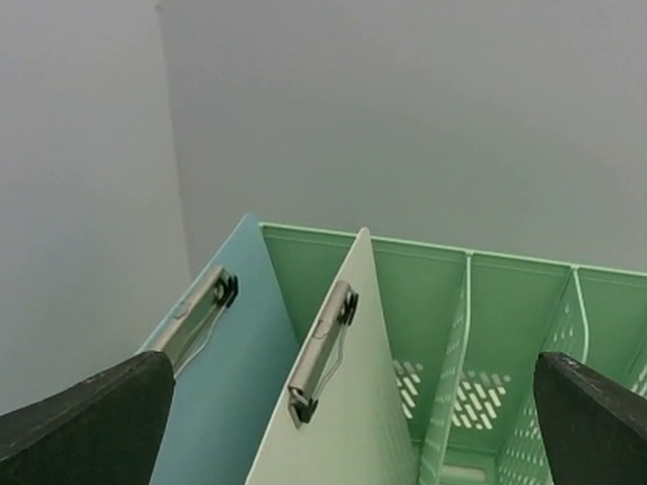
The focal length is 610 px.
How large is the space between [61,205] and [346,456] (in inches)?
9.81

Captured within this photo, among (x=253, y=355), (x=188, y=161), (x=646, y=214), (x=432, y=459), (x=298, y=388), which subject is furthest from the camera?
(x=188, y=161)

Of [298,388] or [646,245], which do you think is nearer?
[298,388]

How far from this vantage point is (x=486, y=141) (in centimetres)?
51.4

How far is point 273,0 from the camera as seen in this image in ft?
1.586

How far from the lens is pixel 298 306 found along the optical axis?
503 mm

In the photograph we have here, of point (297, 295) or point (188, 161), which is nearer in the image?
point (297, 295)

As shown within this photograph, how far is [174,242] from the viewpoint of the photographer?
60.7 centimetres

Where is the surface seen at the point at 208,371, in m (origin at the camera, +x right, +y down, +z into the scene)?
(-0.069, 0.078, 0.369)

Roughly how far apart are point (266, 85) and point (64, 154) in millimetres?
181

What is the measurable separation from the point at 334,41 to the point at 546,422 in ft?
1.354

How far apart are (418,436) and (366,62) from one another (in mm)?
360

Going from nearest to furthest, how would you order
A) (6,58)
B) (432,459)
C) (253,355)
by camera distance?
(6,58)
(253,355)
(432,459)

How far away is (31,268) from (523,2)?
0.384 meters

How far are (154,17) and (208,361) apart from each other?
0.945ft

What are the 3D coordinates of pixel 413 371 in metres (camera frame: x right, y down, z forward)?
(0.082, 0.117, 0.538)

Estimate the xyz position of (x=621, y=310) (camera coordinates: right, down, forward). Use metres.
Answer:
(0.231, 0.052, 0.450)

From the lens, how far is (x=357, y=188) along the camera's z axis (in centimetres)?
56.5

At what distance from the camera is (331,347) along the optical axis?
1.142 feet

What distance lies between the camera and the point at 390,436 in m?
0.487

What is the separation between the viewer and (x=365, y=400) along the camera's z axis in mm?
423

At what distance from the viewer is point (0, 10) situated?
1.120 ft
